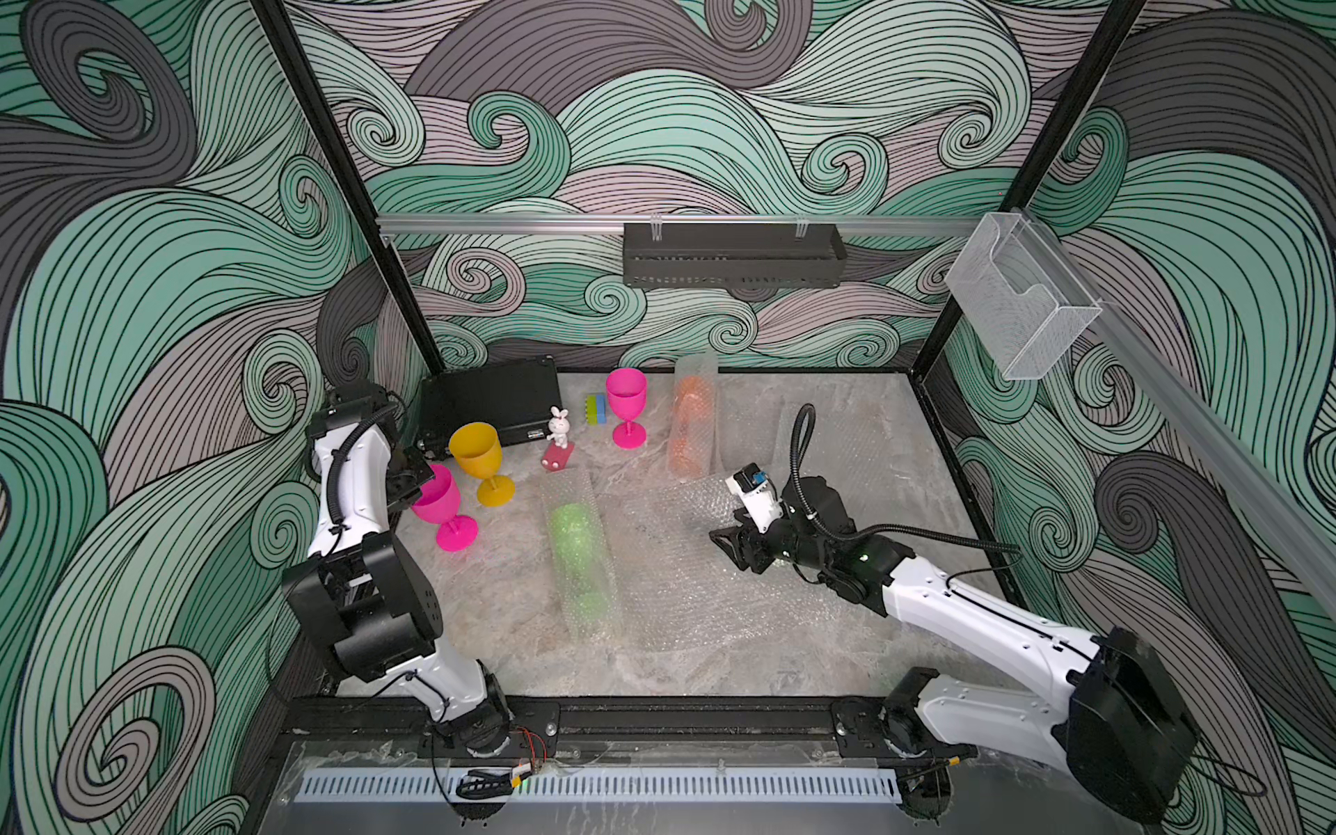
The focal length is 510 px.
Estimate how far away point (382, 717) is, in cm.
76.3
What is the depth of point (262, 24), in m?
0.722
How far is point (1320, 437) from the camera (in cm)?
51.9
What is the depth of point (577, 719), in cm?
76.8
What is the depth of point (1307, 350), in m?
0.531
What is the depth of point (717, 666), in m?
0.808
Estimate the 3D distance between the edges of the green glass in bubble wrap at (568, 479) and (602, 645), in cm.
28.6
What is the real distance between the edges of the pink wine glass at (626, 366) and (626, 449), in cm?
19.1
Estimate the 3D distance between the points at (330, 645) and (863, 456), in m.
0.960
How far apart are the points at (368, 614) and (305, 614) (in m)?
0.052
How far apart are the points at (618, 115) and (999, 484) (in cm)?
99.0
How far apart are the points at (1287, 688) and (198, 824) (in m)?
1.263
